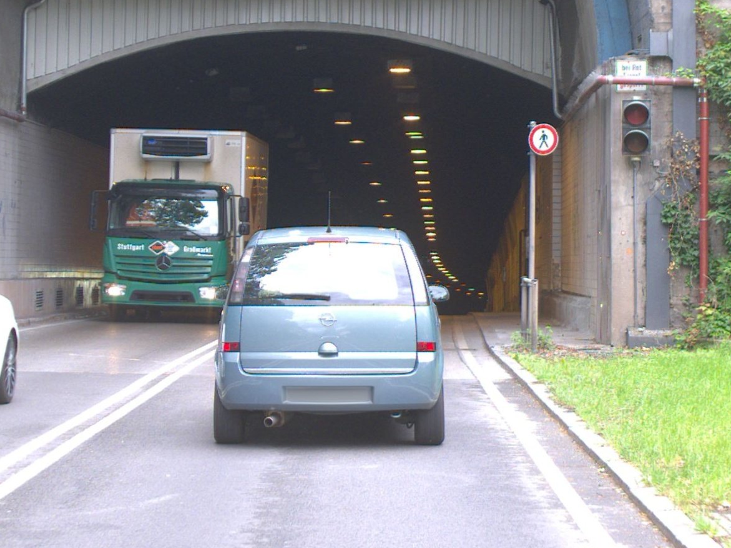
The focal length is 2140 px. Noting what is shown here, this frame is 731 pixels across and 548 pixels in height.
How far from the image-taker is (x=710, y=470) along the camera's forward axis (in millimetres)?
12726

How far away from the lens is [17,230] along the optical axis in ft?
122

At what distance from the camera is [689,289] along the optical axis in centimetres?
2854

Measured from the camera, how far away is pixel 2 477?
13.5 meters

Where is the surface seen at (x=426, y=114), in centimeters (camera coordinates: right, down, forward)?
(149, -389, 5254)

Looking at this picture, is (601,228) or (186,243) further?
(186,243)

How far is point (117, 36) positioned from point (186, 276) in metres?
4.53

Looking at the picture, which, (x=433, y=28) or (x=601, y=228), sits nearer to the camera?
(x=601, y=228)

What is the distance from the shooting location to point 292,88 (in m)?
51.2

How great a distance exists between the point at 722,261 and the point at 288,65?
62.4ft

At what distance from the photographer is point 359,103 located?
56.0 meters

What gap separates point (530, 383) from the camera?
74.9 ft

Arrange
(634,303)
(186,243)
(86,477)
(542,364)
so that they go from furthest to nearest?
1. (186,243)
2. (634,303)
3. (542,364)
4. (86,477)

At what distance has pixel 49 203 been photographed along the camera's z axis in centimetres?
4005

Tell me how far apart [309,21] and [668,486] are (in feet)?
87.9

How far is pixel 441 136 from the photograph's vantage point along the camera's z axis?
199ft

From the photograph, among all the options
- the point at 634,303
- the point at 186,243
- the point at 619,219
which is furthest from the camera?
the point at 186,243

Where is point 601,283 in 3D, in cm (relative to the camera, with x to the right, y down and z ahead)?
(386, 15, 3513)

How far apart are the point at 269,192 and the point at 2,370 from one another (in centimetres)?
2246

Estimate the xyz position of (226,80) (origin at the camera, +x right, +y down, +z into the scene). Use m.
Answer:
(-2.93, -4.06, 45.13)

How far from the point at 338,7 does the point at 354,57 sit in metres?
5.82

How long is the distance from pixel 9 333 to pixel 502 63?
21565 mm
